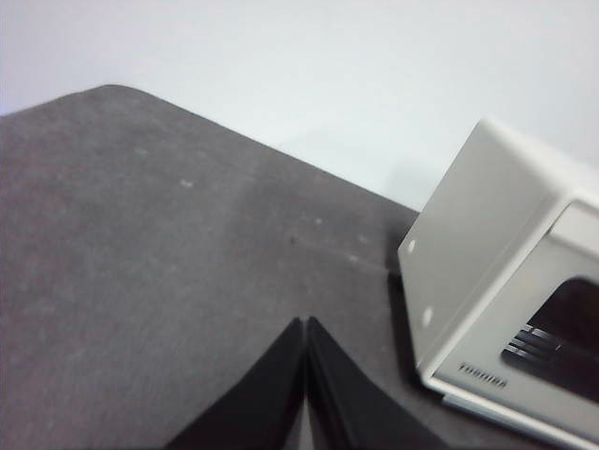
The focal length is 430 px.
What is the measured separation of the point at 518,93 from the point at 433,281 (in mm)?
442

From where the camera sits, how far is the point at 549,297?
0.968 ft

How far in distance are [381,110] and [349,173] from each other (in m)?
0.121

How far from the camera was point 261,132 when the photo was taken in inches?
29.23

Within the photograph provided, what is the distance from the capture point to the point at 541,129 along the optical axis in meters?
0.690

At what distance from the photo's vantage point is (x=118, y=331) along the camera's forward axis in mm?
301

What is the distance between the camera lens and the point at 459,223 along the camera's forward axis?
1.249 ft

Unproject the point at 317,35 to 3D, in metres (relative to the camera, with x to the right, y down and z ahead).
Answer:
(0.028, -0.292, 0.664)

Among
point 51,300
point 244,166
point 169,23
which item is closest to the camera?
point 51,300

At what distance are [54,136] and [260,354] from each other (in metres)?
0.355

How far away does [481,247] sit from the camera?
0.327 meters

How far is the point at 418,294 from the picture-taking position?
407 mm

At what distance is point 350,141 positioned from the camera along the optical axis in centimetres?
73.3

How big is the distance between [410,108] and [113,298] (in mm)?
548

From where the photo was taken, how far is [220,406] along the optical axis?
7.9 cm

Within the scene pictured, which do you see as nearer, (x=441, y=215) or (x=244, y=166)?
(x=441, y=215)

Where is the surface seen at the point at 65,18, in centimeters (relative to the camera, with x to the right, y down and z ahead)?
(-36.7, -32.4, 68.1)

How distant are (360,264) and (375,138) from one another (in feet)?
0.943

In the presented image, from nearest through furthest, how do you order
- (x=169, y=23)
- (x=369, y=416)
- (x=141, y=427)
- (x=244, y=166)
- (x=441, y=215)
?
(x=369, y=416), (x=141, y=427), (x=441, y=215), (x=244, y=166), (x=169, y=23)

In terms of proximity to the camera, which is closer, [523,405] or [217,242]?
[523,405]

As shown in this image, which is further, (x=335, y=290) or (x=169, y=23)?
(x=169, y=23)

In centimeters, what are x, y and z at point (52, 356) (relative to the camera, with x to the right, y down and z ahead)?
(-15.1, 8.1, 26.6)

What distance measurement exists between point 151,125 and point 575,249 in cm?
55.1
